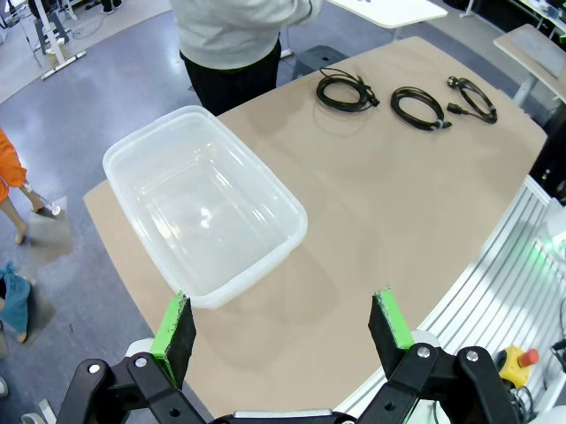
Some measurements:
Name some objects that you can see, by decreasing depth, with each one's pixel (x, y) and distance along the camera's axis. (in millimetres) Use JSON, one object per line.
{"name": "blue bag", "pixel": [14, 312], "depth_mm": 1112}
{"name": "coiled black cable", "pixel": [462, 84], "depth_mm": 807}
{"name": "coiled black cable", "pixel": [412, 92], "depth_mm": 774}
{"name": "coiled black cable", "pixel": [368, 99], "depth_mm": 742}
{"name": "white table", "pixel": [512, 292], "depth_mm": 665}
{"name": "clear plastic bin", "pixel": [210, 215], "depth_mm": 563}

